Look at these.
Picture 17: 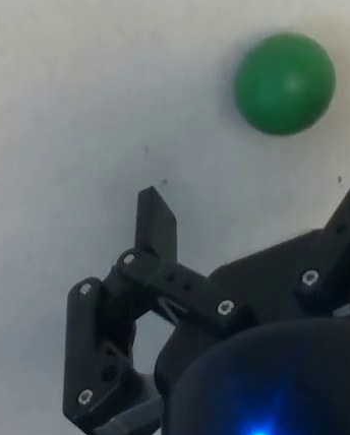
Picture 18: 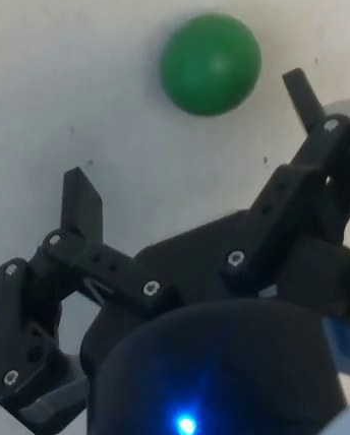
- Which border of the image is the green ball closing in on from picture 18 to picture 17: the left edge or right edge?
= right edge
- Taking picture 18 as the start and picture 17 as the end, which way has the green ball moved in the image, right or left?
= right
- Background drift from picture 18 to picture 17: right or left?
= right
